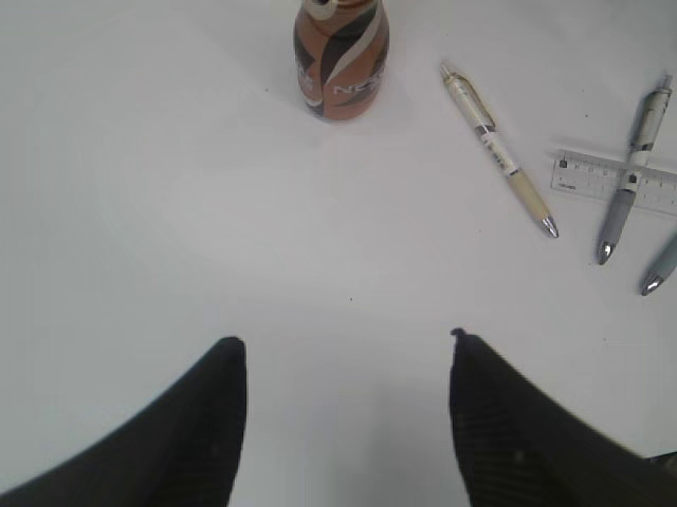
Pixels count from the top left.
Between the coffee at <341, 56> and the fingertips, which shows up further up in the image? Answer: The coffee at <341, 56>
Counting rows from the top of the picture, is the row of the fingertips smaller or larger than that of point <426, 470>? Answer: Smaller
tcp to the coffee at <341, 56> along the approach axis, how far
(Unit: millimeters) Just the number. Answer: 198
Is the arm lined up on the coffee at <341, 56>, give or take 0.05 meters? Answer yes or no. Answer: No
